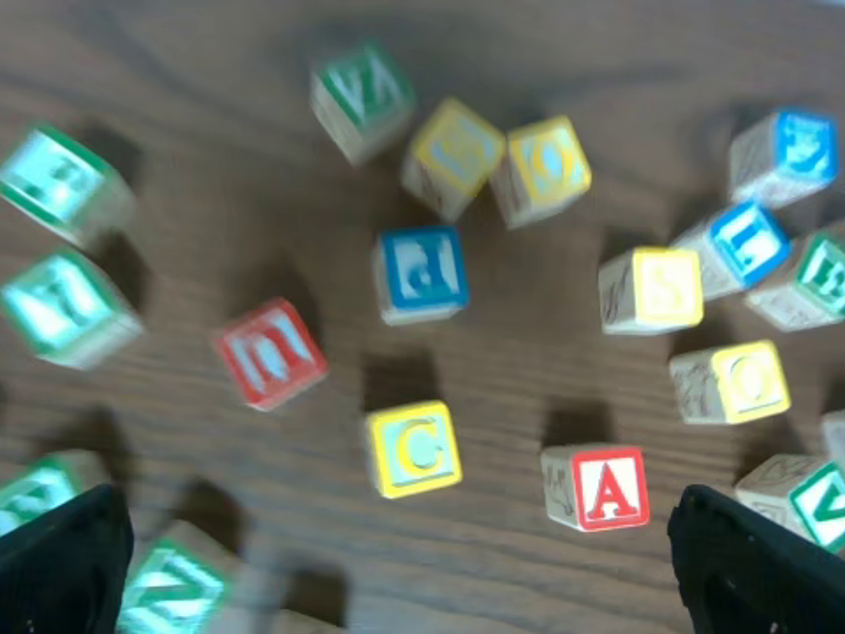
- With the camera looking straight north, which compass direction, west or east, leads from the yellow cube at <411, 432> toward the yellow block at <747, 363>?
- East.
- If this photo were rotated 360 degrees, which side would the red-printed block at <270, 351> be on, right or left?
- Left.
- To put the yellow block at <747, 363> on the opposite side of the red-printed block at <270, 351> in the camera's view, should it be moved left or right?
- Left.
